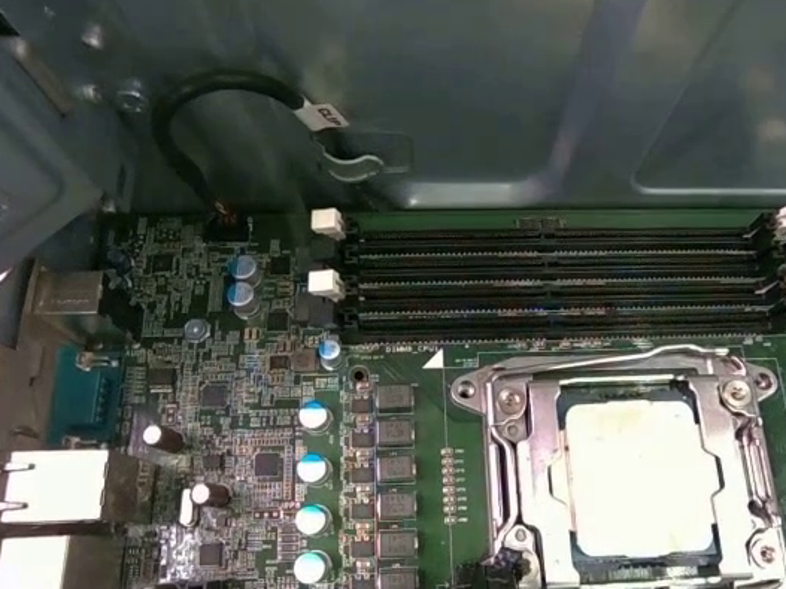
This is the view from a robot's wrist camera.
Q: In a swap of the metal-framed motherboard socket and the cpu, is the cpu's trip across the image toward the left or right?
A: left
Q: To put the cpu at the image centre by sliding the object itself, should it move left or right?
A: left
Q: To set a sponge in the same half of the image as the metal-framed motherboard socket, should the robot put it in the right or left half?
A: right
